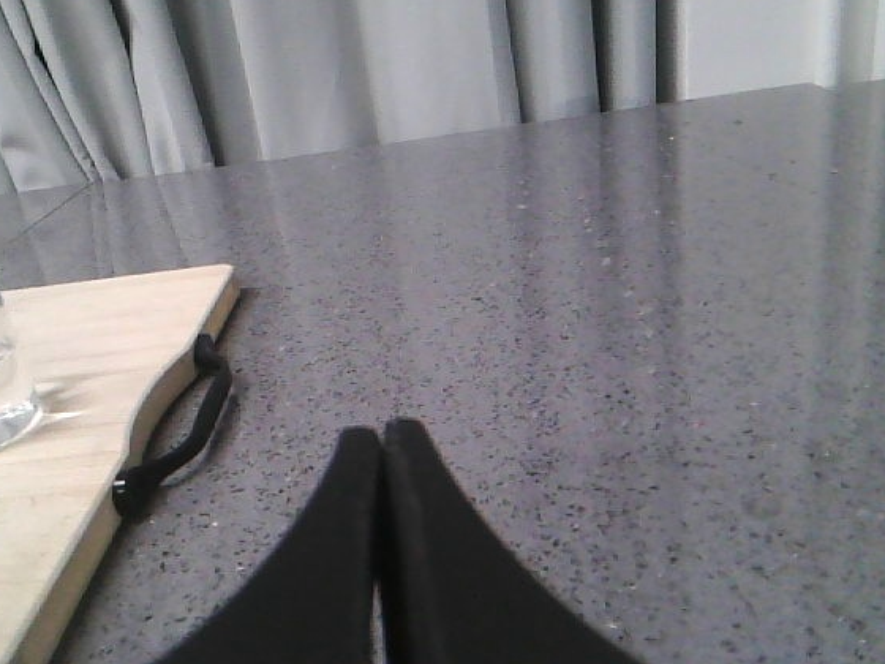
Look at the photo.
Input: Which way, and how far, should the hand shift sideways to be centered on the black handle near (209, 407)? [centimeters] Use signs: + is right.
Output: -6.9
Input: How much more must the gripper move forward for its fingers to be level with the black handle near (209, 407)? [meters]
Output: 0.170
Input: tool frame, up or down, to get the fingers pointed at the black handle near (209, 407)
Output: down
